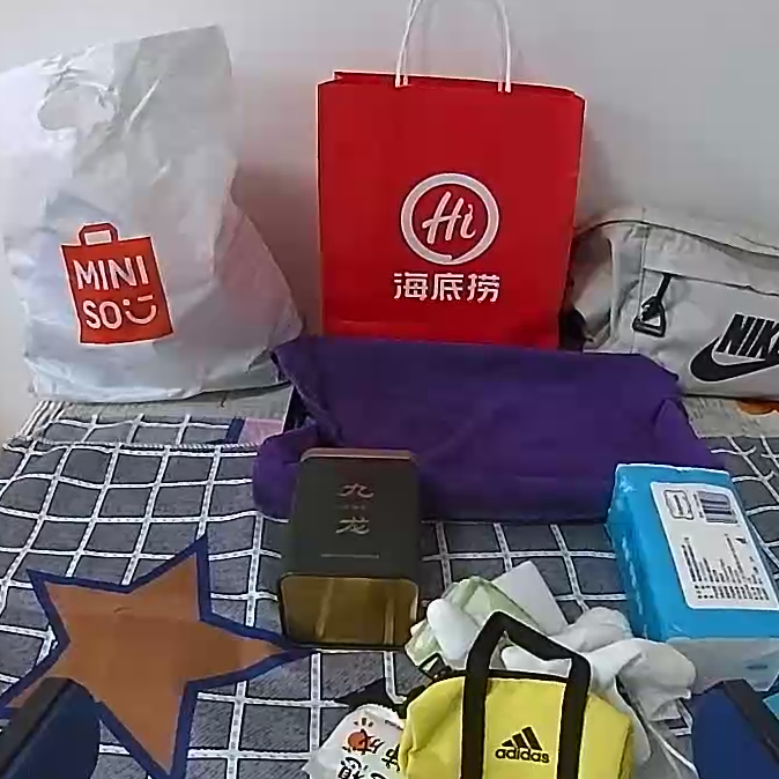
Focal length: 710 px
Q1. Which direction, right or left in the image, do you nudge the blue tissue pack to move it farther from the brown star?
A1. right

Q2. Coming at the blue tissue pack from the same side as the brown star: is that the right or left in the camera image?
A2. left

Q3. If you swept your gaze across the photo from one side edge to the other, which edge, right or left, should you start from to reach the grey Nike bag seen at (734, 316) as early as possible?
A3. right

